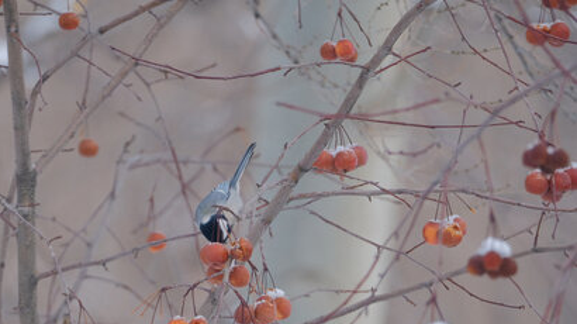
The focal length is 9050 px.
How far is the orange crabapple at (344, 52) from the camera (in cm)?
793.1
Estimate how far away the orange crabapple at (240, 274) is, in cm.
784.0
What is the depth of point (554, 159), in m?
7.685
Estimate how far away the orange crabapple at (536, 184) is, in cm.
783.3
